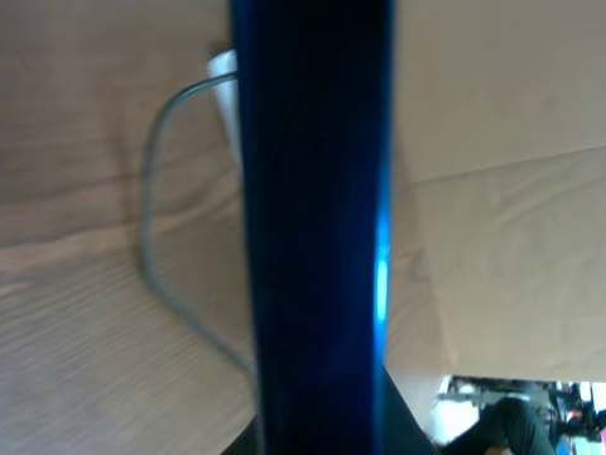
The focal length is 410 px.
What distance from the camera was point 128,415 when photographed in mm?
285

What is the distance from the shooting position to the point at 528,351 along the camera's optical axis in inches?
28.87

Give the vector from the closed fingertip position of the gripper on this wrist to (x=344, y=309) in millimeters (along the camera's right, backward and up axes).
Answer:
(-3, 40, 23)

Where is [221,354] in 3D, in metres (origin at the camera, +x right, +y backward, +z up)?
(-0.069, -0.357, -0.108)

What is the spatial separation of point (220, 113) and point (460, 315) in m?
0.628

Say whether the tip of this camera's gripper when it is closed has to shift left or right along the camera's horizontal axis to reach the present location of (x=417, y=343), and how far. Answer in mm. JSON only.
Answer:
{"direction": "right", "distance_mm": 196}

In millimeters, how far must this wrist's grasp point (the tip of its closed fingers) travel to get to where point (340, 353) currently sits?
42

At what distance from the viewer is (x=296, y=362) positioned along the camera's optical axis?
0.057 meters

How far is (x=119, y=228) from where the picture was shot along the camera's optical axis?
0.980 ft

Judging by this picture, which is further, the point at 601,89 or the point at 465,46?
the point at 465,46

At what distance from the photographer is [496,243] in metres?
0.712

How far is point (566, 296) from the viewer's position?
0.666 m

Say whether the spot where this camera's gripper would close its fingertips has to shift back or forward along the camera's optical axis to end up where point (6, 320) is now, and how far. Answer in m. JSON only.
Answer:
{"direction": "forward", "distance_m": 0.144}

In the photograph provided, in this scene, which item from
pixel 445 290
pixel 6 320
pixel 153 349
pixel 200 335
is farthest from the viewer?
pixel 445 290

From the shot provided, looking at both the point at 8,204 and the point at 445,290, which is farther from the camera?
the point at 445,290

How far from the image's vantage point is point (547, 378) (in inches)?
28.55

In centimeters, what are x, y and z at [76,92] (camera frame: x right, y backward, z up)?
(-15.1, -28.8, 9.0)

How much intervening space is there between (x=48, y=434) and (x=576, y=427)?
2.229 metres

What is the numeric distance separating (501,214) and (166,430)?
0.616 metres

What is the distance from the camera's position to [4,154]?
0.818ft

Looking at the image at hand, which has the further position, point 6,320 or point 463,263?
point 463,263

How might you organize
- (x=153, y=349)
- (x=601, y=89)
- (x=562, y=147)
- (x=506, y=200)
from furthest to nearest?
(x=506, y=200) → (x=562, y=147) → (x=601, y=89) → (x=153, y=349)

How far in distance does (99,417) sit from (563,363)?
0.751m

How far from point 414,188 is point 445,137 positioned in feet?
0.371

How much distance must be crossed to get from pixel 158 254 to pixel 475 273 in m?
0.614

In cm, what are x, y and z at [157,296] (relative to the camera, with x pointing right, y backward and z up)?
(-10.8, -31.6, -5.1)

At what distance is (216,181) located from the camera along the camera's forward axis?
15.00 inches
